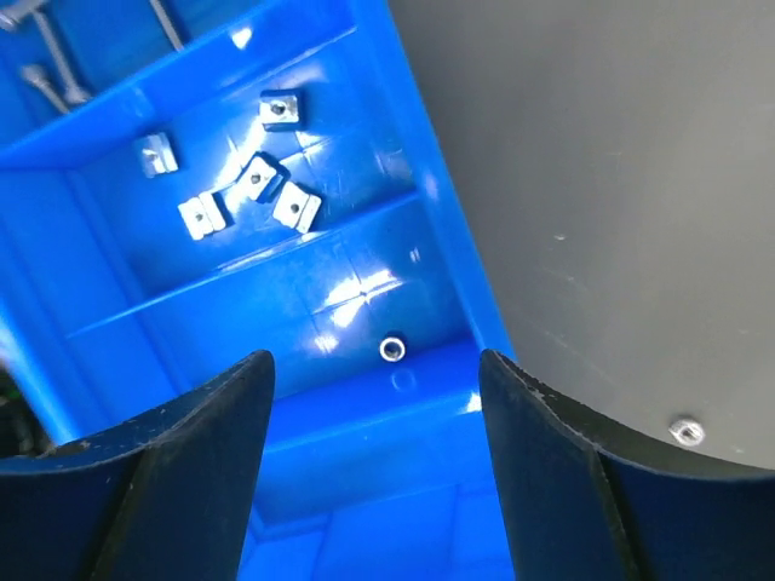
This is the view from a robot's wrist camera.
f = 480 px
Prompt: A mislabeled point sits on the round nut at (391, 350) although it was supposed to mark the square nuts at (259, 178). Is the mistake an offset to the left or right?
Response: right

Prompt: If the arm on the image's right takes whichever of the two is further right, which does it take, the round nut at (391, 350) or the loose nut at (688, 430)?
Response: the loose nut

Prompt: For someone standing in front of the camera and facing it, is the loose nut at (688, 430) to their right or left?
Response: left

